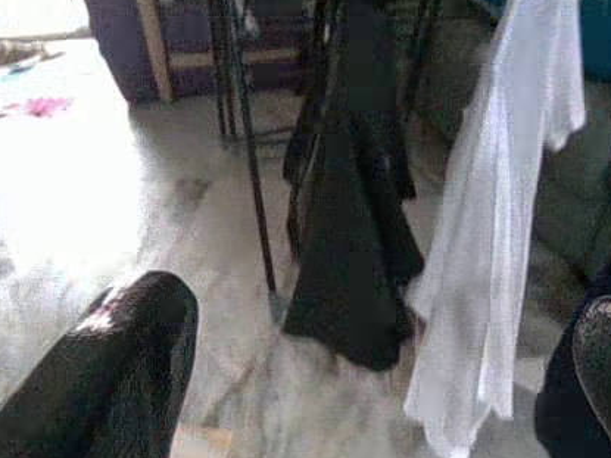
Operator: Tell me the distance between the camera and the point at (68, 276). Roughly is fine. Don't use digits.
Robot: One thousand three hundred fifty-two millimetres.
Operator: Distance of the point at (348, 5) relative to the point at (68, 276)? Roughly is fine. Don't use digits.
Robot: One thousand twelve millimetres.
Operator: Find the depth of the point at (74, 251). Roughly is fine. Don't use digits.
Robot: One thousand four hundred thirty millimetres.
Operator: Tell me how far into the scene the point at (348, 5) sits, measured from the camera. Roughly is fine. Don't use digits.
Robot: Five hundred sixty-three millimetres.
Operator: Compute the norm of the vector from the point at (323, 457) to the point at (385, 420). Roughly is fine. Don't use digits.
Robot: One hundred twenty-four millimetres.
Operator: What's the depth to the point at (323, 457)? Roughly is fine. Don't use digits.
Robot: Nine hundred thirty-two millimetres.
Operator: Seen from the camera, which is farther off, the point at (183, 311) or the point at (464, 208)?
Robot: The point at (464, 208).
